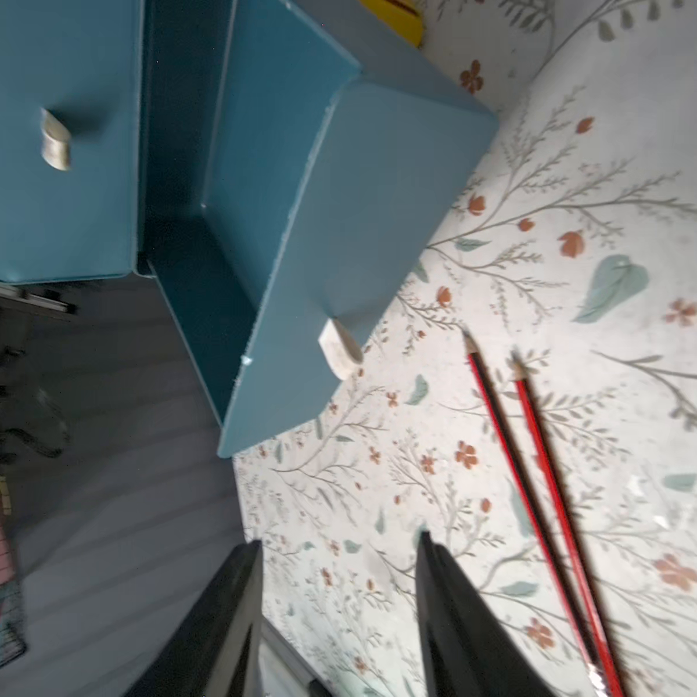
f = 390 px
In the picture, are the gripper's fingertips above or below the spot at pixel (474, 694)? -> Above.
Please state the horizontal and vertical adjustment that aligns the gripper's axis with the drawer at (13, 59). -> 13 cm to the left, then 11 cm up.
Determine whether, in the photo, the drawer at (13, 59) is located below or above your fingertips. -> Above.
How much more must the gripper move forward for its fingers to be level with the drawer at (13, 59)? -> 12 cm.
